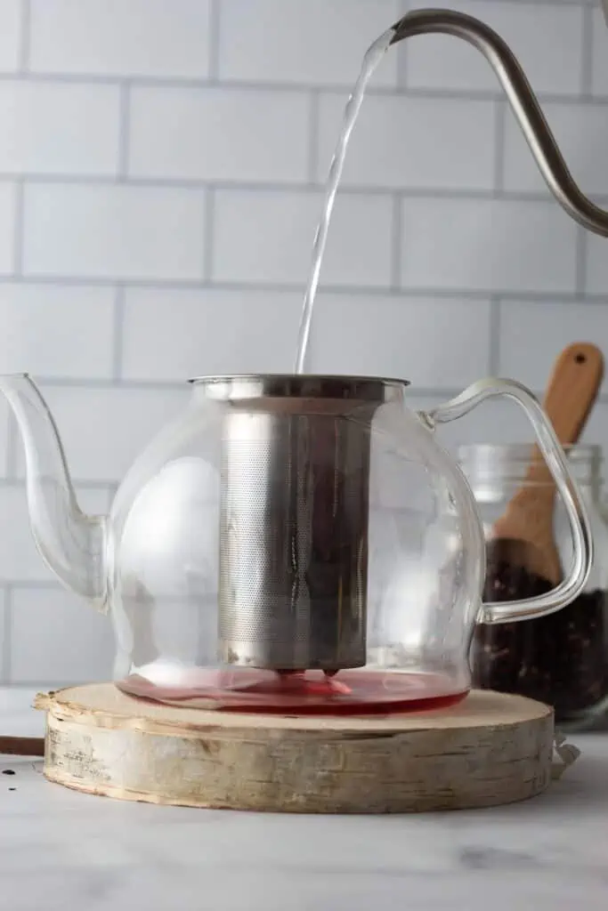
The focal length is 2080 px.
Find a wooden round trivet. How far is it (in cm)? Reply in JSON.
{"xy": [297, 756], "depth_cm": 77.8}
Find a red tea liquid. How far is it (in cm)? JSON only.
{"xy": [300, 692], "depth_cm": 84.2}
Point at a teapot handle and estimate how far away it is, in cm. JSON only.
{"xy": [563, 488], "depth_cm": 88.6}
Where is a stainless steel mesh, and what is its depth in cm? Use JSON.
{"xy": [294, 535], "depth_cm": 81.9}
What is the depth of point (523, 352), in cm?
128.2
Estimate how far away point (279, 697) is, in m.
0.829
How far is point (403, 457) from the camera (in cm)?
87.4
